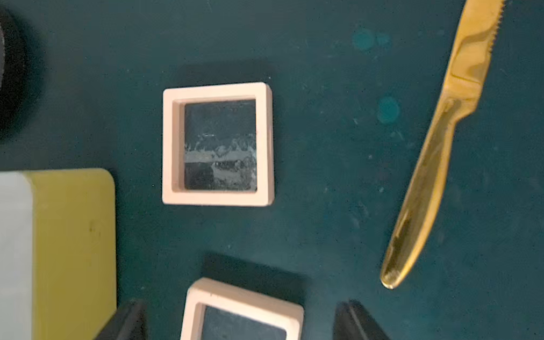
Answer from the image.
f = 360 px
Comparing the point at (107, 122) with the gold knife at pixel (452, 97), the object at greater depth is the point at (107, 122).
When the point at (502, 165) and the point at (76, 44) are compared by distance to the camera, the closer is the point at (502, 165).
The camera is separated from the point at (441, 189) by 22.3 centimeters.
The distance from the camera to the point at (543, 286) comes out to 21.7 centimeters.
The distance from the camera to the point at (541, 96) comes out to 21.6 centimeters.
